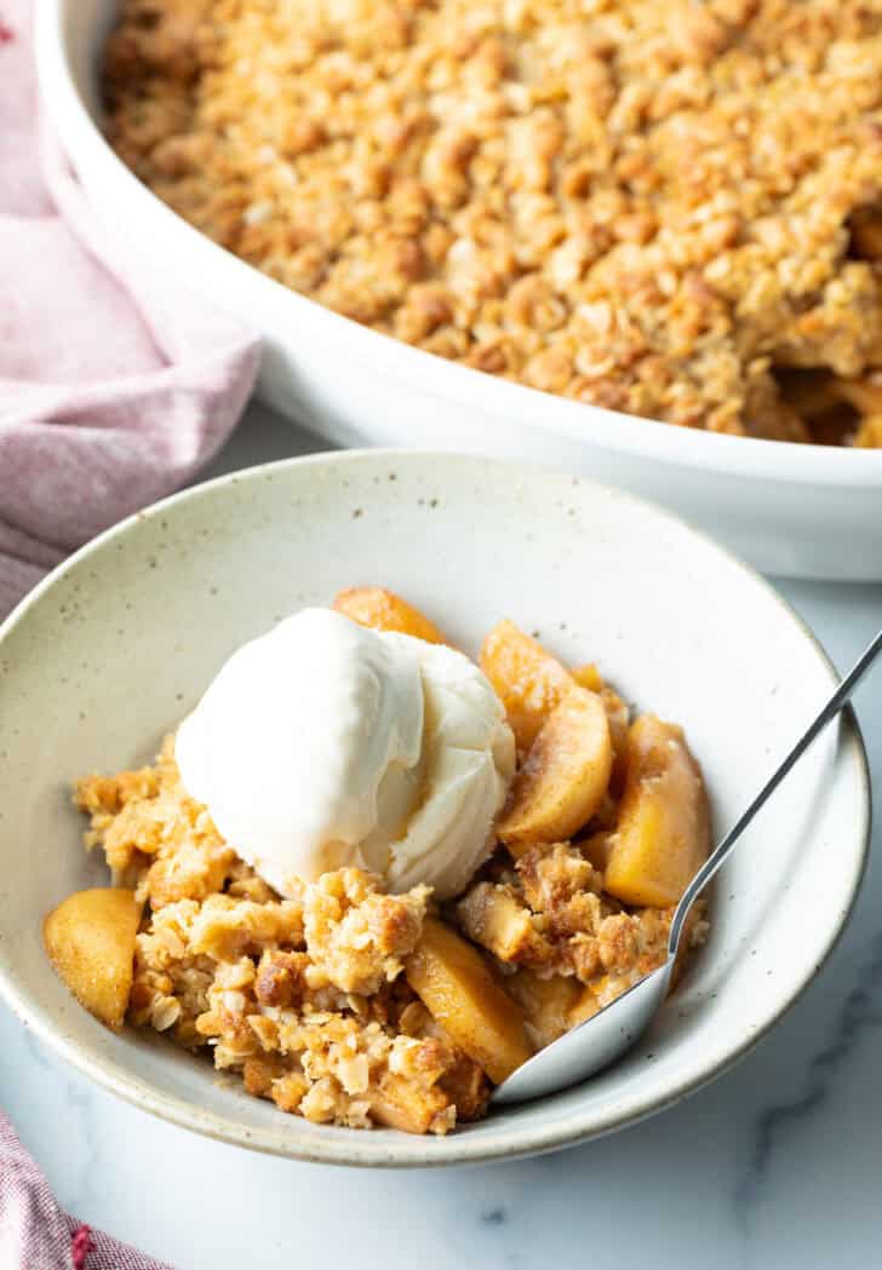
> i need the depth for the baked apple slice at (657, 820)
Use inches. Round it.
Roughly 19 in from the viewpoint.
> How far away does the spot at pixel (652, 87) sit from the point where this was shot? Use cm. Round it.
65 cm from the camera.
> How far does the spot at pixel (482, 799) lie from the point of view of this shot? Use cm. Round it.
Roughly 49 cm.
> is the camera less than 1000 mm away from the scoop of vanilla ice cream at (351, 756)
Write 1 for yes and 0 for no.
1
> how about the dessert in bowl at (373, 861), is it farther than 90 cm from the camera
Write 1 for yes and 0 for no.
0
